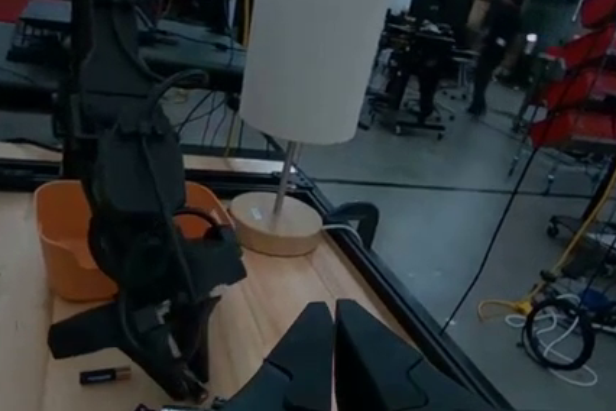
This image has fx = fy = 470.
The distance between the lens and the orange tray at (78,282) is 47 cm.
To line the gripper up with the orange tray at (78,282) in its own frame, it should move 21 cm left and 15 cm down.
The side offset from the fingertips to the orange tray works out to 21 cm left.
